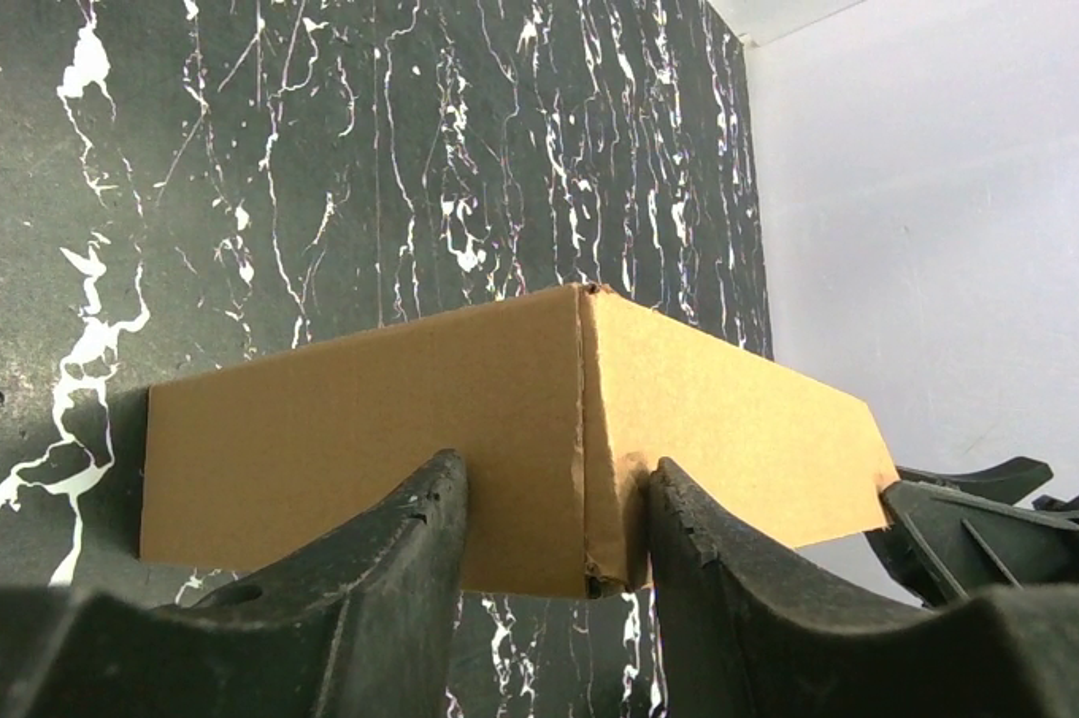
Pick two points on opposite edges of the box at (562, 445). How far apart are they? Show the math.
True size ≈ 24.7 cm
Edge pixels: (141, 540), (824, 386)
Apparent size = √((824 − 141)² + (540 − 386)²) = 700 px
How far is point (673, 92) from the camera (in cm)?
65.4
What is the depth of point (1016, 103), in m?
0.723
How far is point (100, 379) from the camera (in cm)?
22.5
